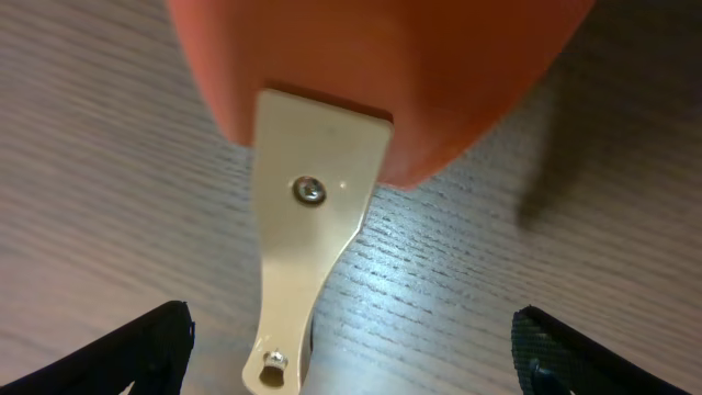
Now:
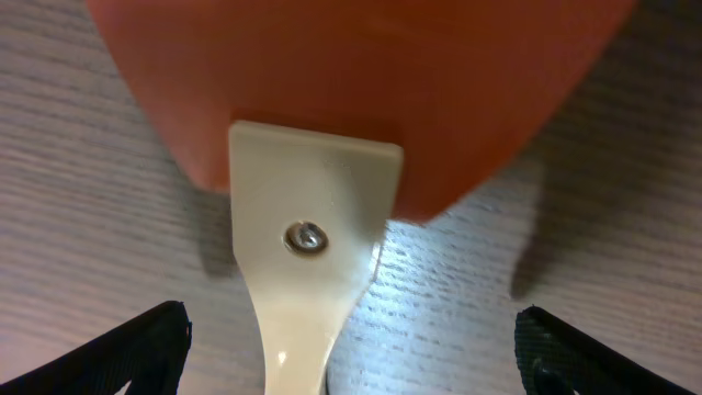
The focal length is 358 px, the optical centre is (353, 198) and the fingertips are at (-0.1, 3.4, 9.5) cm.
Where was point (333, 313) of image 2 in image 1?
[321, 267]
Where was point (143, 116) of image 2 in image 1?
[189, 79]
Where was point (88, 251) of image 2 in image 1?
[123, 190]
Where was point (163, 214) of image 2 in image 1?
[193, 164]
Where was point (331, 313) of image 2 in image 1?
[319, 267]
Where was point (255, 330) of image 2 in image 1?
[257, 276]
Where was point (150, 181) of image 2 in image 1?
[187, 134]
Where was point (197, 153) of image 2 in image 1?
[230, 114]
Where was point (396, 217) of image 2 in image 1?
[382, 182]
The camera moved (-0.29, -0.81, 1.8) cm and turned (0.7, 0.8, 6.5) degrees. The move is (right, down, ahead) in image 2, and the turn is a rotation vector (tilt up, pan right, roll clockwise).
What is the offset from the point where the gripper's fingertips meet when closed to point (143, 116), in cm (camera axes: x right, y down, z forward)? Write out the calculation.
Same point in image 1: (189, 79)
Lens distortion: small
Corrected for the turn = (189, 79) rotated by (-0.7, -0.8, -6.5) degrees = (171, 103)
Disparity in x = 171 − 143 = 28 px
Pixels from centre = 171 − 353 = -182 px
Depth = (focal length × move right − pixels from centre × move ahead) ÷ disparity = (358 × (-0.29) − (-182) × 1.8) ÷ 28 = (-103.82 − (-327.6)) ÷ 28 = 223.78 ÷ 28 = 8.0 cm
Right of the camera = (x − centre x) × depth ÷ focal length = (143 − 353) × 8.0 ÷ 358 = -4.7 cm
Down from the camera = (y − centre y) × depth ÷ focal length = (116 − 198) × 8.0 ÷ 358 = -1.8 cm
Offset = (right, down, depth) − fingertips = (-4.7, -1.8, 8.0) − (-0.1, 3.4, 9.5) = (-4.6, -5.2, -1.5) cm
Between the fingers? no
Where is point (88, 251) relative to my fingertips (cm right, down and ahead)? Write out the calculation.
Same point in image 1: (123, 190)
Lens distortion: small
Corrected for the turn = (123, 190) rotated by (-0.7, -0.8, -6.5) degrees = (117, 221)
Disparity in y = 221 − 251 = -30 px
Pixels from centre = 221 − 198 = 23 px
Depth = (focal length × move down − pixels from centre × move ahead) ÷ disparity = (358 × (-0.81) − 23 × 1.8) ÷ (-30) = (-289.98 − 41.4) ÷ (-30) = -331.38 ÷ (-30) = 11.0 cm
Right of the camera ≈ -8.3 cm
Down from the camera ≈ 1.7 cm
Offset = (right, down, depth) − fingertips = (-8.3, 1.7, 11.0) − (-0.1, 3.4, 9.5) = (-8.2, -1.7, 1.5) cm
Between the fingers? no
